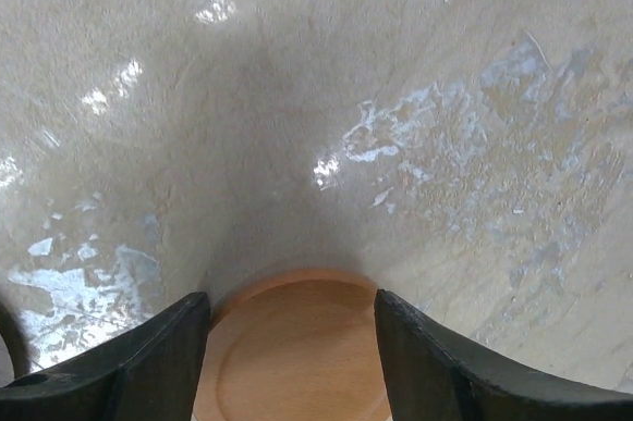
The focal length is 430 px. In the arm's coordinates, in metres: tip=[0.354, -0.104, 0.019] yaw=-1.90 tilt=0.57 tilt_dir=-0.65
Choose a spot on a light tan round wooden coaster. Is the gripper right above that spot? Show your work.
Light tan round wooden coaster: at (292, 389)
Spot straight below the gripper: (287, 296)
Gap right in the image ≈ 0.002 m
Gap up in the image ≈ -0.043 m
Image right, in the arm's axes = (cos(yaw), sin(yaw)) = (cos(-1.90), sin(-1.90)) = (-0.323, -0.946)
Image up, in the arm's axes = (-sin(yaw), cos(yaw)) = (0.946, -0.323)
Move = gap right × image right + gap up × image up = 0.002 × (-0.323, -0.946) + (-0.043) × (0.946, -0.323) = (-0.041, 0.012) m
New position = tip + move = (0.354, -0.104) + (-0.041, 0.012) = (0.313, -0.092) m
Distance to move = √((-0.041)² + 0.012²) = 0.043 m
Lined up (within 0.02 m)? 0.043 ≥ 0.02, so no
